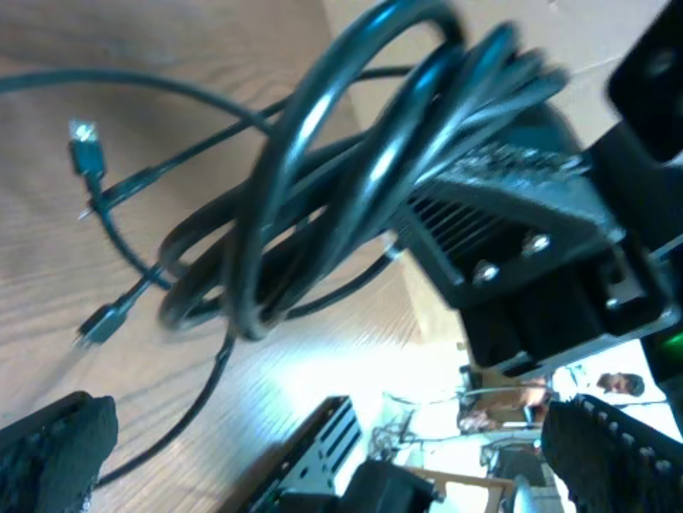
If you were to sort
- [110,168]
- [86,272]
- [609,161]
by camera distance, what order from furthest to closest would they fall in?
[110,168]
[86,272]
[609,161]

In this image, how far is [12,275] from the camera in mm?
298

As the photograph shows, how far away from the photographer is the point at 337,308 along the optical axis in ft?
2.19

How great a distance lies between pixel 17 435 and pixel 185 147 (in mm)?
433

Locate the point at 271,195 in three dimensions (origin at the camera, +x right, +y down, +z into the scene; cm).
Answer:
(-1.2, -1.0, 7.8)

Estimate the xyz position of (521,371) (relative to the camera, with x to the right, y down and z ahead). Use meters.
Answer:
(0.069, 0.044, 0.177)

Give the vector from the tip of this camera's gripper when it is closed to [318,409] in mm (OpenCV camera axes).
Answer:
(-27, 156, 477)

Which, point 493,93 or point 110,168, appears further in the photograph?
point 110,168

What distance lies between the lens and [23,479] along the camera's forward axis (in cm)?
6.9

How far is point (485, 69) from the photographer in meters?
0.09

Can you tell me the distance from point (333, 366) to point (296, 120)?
0.58 meters

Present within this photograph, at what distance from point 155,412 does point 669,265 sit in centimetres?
36.3

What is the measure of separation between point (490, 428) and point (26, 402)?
323.5cm

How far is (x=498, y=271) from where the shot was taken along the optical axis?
0.539 feet

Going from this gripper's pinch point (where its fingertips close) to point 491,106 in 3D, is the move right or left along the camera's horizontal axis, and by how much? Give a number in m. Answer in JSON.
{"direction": "right", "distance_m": 0.034}

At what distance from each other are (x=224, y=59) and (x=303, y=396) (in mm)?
417

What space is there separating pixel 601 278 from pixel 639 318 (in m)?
0.02

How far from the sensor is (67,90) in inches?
14.23

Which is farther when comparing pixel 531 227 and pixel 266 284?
pixel 531 227

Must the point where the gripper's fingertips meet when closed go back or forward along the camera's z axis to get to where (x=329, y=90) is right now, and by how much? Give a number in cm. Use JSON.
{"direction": "back", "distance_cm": 2.2}

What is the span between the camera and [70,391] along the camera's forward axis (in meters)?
0.32

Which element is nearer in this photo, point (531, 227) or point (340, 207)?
point (340, 207)

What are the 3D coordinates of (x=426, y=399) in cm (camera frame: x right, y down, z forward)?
(54.6, 92.5, 299.6)

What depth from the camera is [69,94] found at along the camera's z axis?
0.36 metres

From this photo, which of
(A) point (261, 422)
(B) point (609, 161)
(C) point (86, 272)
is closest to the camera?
(B) point (609, 161)

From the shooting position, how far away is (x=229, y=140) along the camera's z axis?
530mm

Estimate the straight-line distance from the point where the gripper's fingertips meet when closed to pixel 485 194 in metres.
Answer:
0.08
